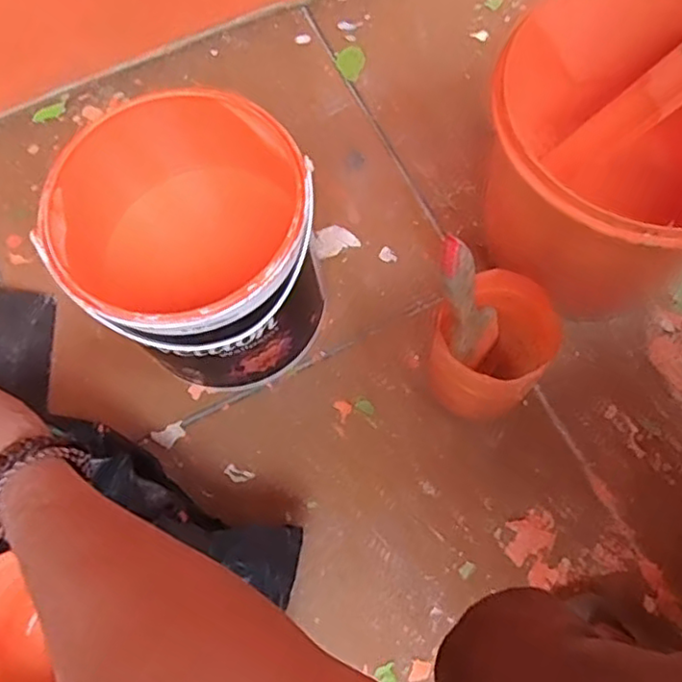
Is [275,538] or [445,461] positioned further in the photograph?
[445,461]

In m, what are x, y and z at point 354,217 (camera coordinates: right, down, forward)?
(0.013, -0.122, 0.631)

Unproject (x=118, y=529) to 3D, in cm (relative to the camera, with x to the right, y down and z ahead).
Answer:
(-9.4, 8.0, 27.7)

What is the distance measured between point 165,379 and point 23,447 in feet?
0.826

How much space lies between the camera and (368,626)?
505mm

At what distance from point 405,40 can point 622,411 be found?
459 millimetres

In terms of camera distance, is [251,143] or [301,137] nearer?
[251,143]

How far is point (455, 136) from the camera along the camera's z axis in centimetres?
65.3

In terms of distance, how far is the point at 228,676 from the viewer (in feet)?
0.634

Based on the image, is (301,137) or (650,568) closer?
(650,568)

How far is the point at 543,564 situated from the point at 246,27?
62.5 centimetres

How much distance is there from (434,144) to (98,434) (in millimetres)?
419

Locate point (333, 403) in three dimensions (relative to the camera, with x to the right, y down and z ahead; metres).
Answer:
(-0.007, 0.055, 0.566)

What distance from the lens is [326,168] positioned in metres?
0.647

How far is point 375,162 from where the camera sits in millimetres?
647

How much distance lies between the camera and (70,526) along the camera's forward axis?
27.0cm

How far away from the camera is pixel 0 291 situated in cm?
61.1

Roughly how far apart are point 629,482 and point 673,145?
301mm

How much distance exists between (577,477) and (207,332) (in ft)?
1.078

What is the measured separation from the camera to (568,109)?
57.0cm

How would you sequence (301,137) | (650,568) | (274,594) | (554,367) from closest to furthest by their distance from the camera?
(274,594), (650,568), (554,367), (301,137)

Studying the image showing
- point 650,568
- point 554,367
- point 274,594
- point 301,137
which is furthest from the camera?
point 301,137

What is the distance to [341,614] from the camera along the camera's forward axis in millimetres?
508
